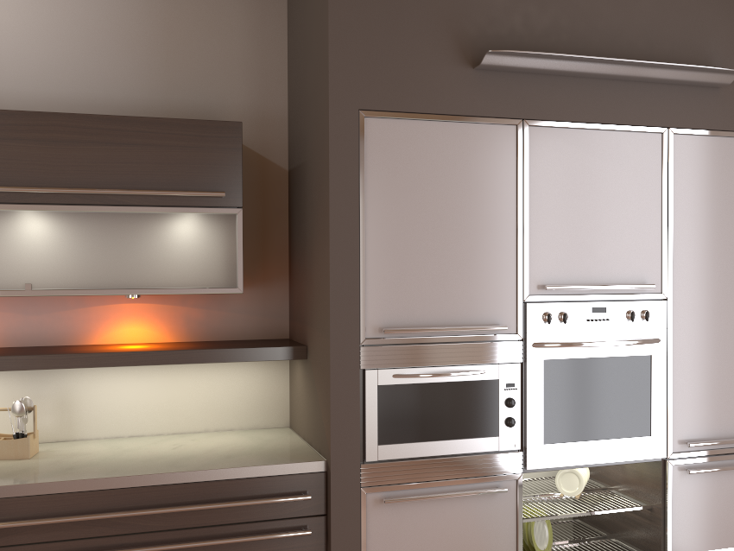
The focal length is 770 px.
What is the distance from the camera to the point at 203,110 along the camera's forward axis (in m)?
2.92

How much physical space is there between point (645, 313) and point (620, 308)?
0.10m

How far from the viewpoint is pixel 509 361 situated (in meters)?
2.67

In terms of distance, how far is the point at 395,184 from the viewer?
2536mm

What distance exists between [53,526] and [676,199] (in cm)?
241

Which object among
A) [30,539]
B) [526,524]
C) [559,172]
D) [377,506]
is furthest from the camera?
[526,524]

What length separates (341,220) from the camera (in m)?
2.47

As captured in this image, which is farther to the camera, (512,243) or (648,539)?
(648,539)

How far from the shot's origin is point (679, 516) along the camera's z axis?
2.90 meters

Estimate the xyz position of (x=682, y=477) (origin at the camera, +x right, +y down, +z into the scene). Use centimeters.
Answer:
(118, 76, 291)

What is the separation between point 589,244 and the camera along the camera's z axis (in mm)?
2771

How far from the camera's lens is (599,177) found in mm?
2782

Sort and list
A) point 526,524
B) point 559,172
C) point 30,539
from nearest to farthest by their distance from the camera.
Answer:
point 30,539 < point 559,172 < point 526,524

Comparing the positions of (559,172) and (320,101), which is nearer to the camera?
(320,101)

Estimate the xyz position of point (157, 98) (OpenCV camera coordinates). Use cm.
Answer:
(-79, -67, 286)

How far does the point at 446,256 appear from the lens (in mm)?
2595

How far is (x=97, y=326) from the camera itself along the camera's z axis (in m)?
2.80

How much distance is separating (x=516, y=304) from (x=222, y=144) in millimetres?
1160

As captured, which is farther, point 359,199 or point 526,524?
point 526,524

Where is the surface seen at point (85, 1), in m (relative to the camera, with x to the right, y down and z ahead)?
(-1.03, -1.00, 2.78)

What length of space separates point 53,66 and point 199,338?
1130 mm

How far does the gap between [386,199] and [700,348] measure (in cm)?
136

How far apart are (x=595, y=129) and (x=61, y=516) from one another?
7.18 feet
